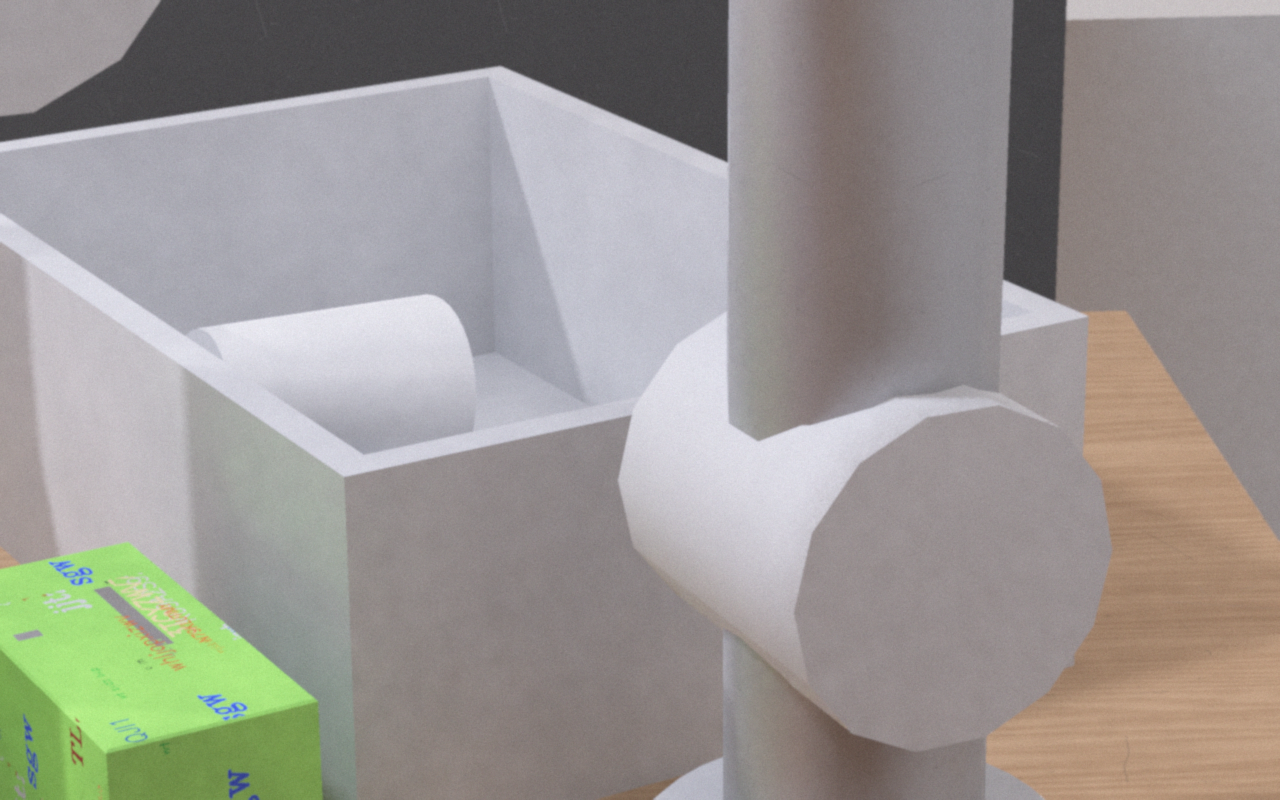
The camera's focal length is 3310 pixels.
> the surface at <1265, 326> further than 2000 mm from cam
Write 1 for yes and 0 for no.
1
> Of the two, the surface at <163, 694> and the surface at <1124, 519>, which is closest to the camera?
Pretty sure it's the surface at <163, 694>.
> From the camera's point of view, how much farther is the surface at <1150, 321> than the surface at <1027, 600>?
3343 mm behind.
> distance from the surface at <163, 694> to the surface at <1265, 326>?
approx 3402 mm
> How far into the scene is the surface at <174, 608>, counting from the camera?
That's 938 mm.
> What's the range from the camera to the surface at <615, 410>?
960 mm or so.
